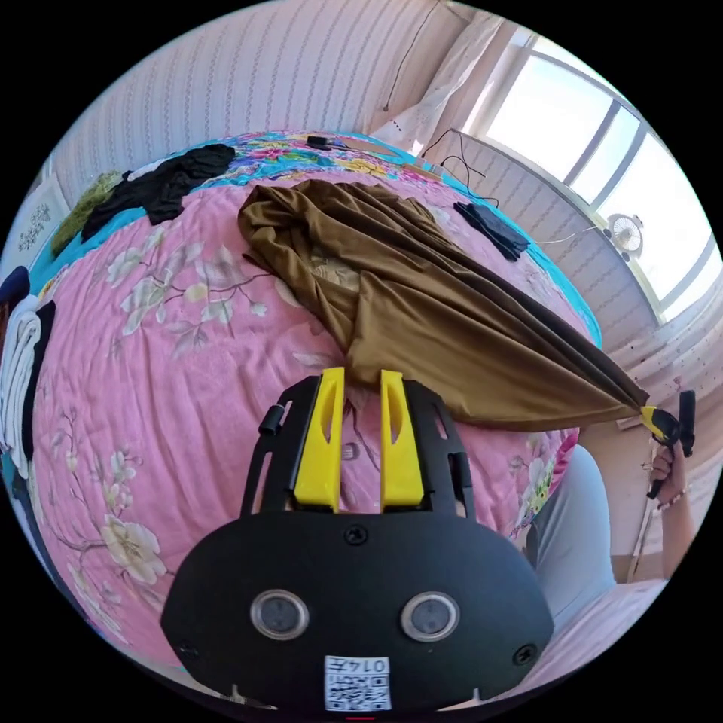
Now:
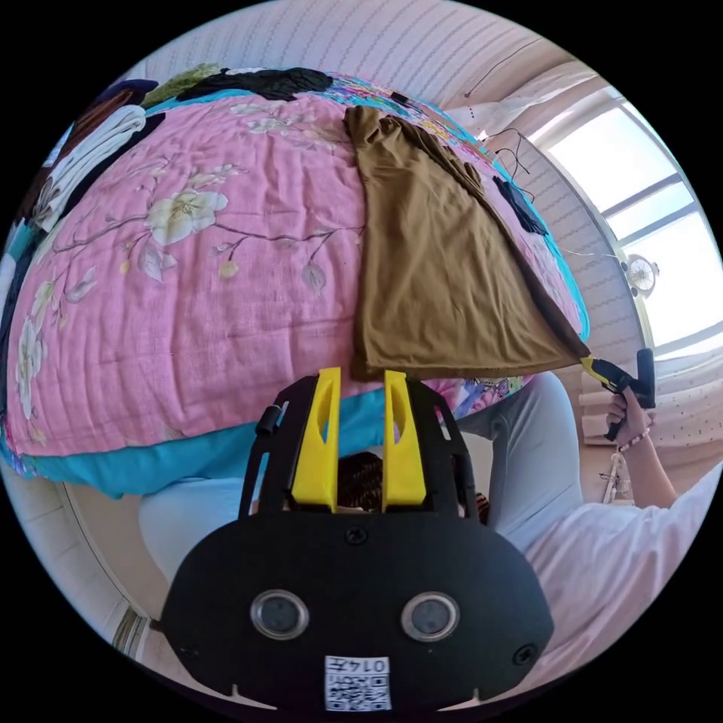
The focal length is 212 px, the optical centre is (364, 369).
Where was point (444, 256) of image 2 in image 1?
hidden
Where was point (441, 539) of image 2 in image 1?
on the gripper
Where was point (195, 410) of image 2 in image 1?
out of view
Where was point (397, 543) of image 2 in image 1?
on the gripper
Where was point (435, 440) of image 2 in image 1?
on the gripper
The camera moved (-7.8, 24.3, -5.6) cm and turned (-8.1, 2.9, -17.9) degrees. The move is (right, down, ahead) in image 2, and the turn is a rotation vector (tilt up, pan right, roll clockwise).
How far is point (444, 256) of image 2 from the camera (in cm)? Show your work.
In image 1: hidden, so can't triangulate
Depth ~ 24.9 cm
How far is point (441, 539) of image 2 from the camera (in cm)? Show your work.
In image 1: it moves with the camera, so can't triangulate
Depth ~ 4.4 cm
